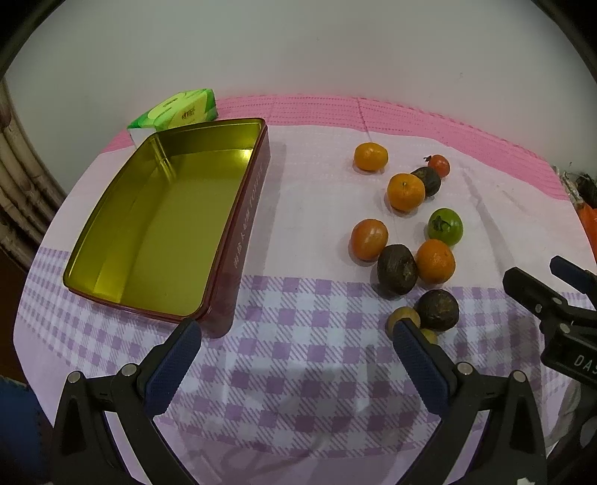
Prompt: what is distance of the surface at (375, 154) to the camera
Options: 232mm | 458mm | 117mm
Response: 232mm

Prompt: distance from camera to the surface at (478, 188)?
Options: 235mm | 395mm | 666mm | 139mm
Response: 235mm

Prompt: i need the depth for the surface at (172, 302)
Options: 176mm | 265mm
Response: 176mm

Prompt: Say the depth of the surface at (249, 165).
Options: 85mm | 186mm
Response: 186mm

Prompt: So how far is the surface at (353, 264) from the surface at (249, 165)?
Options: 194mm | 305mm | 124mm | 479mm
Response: 124mm

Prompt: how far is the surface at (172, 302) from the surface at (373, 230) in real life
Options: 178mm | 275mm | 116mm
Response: 178mm

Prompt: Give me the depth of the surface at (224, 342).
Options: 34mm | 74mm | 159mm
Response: 159mm

